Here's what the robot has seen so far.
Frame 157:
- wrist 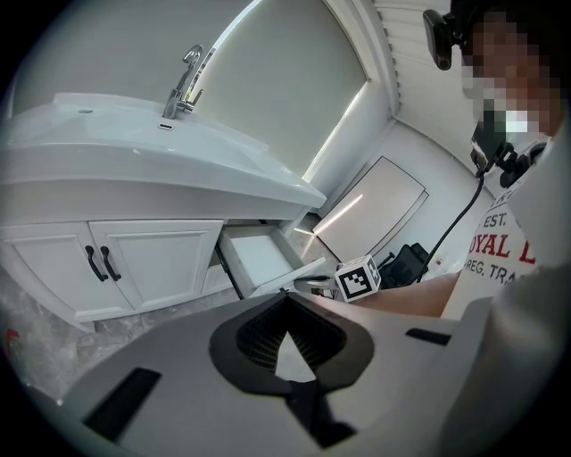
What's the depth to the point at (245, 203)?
0.32 meters
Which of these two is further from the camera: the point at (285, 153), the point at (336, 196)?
the point at (336, 196)
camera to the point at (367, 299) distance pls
0.23 meters
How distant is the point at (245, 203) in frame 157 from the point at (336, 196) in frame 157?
2.90 meters
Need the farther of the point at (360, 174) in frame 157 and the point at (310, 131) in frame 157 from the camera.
the point at (360, 174) in frame 157
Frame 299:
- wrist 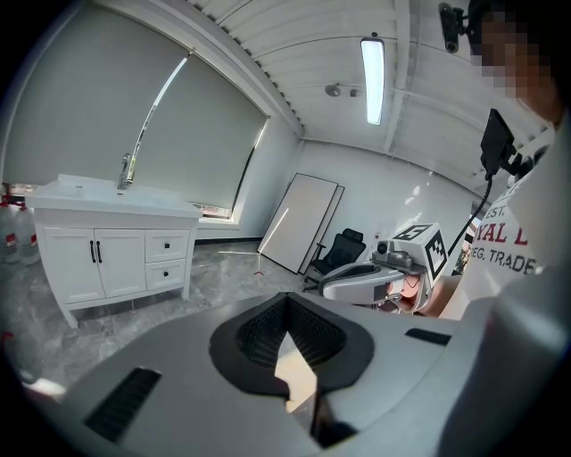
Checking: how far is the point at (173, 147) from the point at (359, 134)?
3.35 meters
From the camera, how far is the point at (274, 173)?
2.99 meters
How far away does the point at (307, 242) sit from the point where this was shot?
2.45 meters
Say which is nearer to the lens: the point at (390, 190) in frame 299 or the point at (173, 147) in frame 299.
the point at (173, 147) in frame 299
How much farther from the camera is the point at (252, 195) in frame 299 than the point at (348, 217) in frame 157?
0.50 meters
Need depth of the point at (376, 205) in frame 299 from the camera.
2.43 meters
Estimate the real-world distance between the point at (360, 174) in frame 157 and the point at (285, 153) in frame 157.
1.79 meters
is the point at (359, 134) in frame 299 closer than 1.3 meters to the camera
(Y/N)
N
